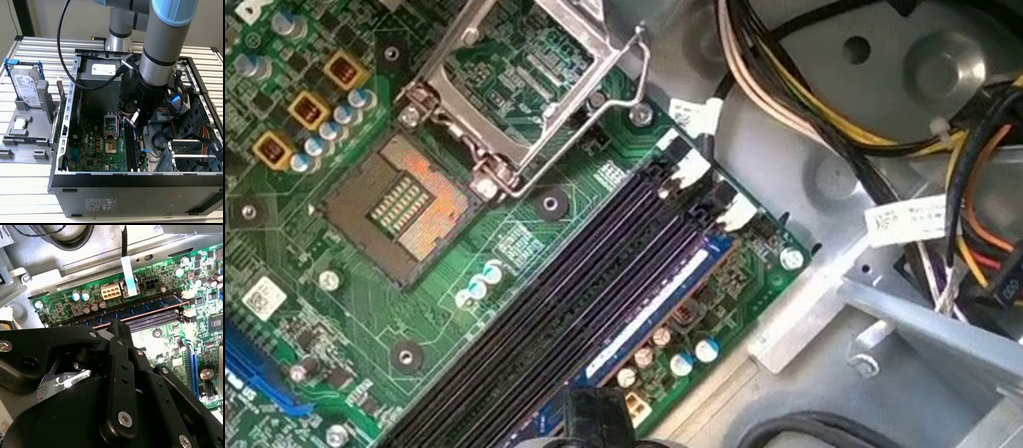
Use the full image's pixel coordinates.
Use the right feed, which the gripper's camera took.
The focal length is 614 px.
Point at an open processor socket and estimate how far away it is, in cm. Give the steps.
Pixel: (404, 204)
Edges: (357, 168), (444, 248)
Span in the image = √((444 − 357)² + (248 − 168)²) = 118 px
Physical span ≈ 4.0 cm
Depth = focal length × physical span / span in the image = 614 × 4.0 / 118 = 20.8 cm
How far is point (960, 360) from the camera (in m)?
0.181
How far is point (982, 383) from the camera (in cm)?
18.0
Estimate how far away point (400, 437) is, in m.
0.213
